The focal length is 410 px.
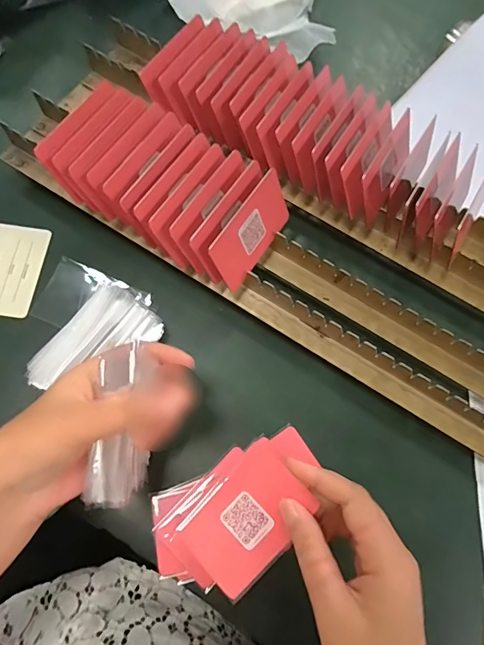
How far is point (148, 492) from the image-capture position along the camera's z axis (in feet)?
1.034

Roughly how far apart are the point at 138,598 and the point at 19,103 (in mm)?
495

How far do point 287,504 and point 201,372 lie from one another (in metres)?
0.132

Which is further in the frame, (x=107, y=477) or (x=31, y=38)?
(x=31, y=38)

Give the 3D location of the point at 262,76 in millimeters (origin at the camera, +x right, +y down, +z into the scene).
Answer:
(17, -201, 338)

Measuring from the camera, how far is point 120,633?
0.335 m

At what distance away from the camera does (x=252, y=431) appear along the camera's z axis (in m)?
0.336

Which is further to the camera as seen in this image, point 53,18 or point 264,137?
point 53,18

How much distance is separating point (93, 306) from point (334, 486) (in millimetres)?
216

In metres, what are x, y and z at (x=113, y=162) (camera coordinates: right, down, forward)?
(-0.095, -0.118, 0.306)

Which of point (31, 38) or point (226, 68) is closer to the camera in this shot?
point (226, 68)

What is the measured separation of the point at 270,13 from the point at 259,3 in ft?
0.049

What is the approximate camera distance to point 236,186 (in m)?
0.302

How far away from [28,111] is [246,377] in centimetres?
35.5

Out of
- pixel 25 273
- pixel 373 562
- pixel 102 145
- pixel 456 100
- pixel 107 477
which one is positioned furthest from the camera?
pixel 456 100

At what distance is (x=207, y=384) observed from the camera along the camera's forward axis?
34.8cm

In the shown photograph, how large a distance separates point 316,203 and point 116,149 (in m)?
0.175

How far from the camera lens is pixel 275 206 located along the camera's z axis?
326 mm

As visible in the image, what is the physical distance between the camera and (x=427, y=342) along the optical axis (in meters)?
0.329

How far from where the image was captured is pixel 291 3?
1.473ft

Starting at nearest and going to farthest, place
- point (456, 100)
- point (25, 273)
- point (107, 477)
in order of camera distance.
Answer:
1. point (107, 477)
2. point (25, 273)
3. point (456, 100)

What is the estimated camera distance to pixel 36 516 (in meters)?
0.242

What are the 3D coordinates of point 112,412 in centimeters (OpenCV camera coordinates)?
(-7.3, 5.1, 23.4)
